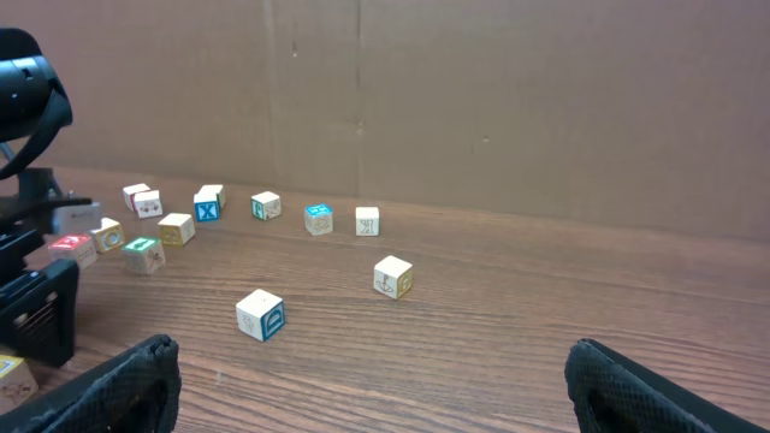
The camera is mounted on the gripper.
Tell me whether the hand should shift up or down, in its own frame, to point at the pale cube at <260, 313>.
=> It's down in the gripper's frame.
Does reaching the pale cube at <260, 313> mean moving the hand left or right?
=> Easy: left.
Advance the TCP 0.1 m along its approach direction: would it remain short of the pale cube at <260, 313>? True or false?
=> true
